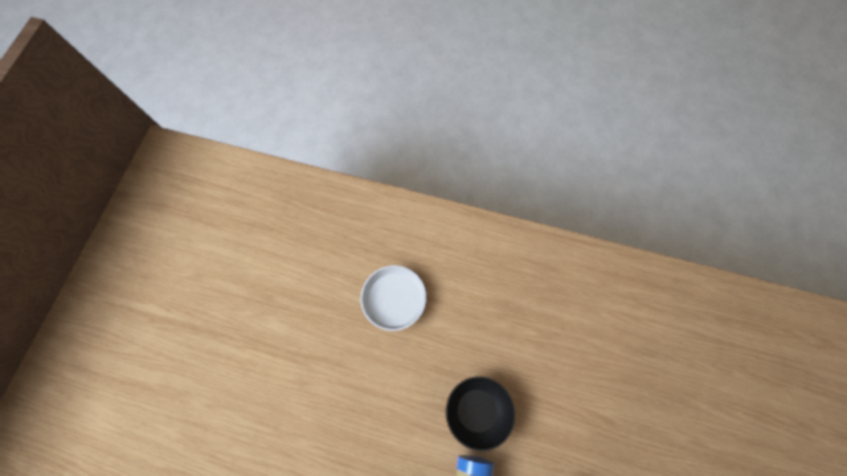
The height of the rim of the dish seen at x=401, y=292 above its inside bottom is 19 millimeters.
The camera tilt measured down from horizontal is 72°.
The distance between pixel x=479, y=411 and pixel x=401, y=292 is 216 millimeters.
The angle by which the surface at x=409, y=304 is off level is 0°.
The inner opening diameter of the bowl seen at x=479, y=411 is 95 millimeters.
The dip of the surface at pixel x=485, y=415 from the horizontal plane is 0°.
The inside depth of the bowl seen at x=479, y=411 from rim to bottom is 35 millimeters.
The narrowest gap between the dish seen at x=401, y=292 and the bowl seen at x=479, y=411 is 111 millimeters.
